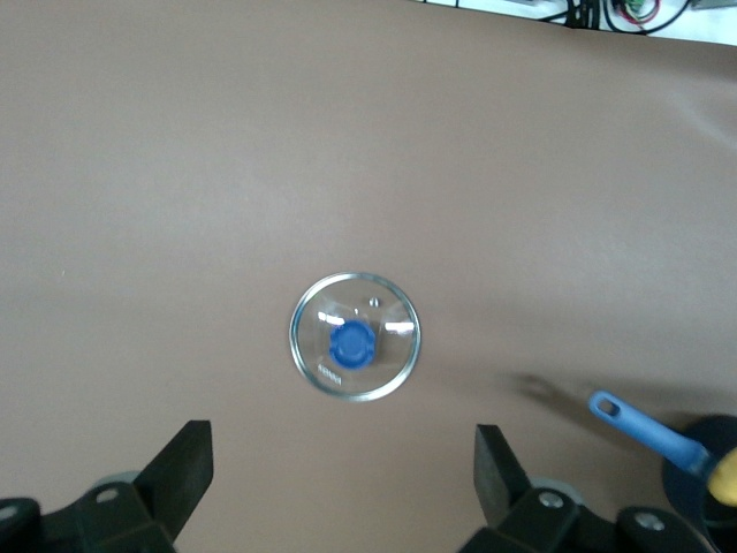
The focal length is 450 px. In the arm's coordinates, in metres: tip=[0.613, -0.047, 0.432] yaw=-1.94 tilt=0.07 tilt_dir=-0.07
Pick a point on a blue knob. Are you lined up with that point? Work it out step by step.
Blue knob: at (351, 339)
Where the gripper would land: (372, 321)
Offset right in the image ≈ -0.023 m
Offset up in the image ≈ -0.014 m
Image right, in the arm's axes = (cos(yaw), sin(yaw)) = (cos(-1.94), sin(-1.94)) = (-0.361, -0.933)
Image up, in the arm's axes = (-sin(yaw), cos(yaw)) = (0.933, -0.361)
Move = offset right × image right + offset up × image up = -0.023 × (-0.361, -0.933) + (-0.014) × (0.933, -0.361) = (-0.005, 0.027) m
New position = tip + move = (0.613, -0.047) + (-0.005, 0.027) = (0.608, -0.020) m
Length of the move = √((-0.005)² + 0.027²) = 0.027 m
Lined up (within 0.02 m)? 0.027 ≥ 0.02, so no
